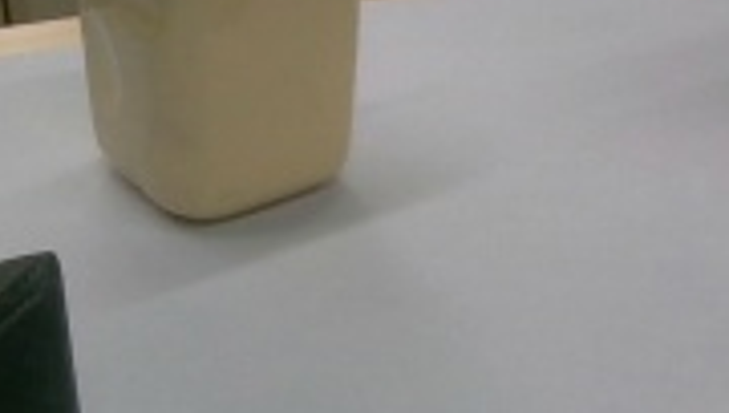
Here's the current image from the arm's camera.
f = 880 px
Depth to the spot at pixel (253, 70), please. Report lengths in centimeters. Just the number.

29.9

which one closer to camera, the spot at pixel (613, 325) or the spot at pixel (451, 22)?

spot at pixel (613, 325)

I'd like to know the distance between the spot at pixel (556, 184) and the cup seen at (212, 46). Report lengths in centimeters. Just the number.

15.9

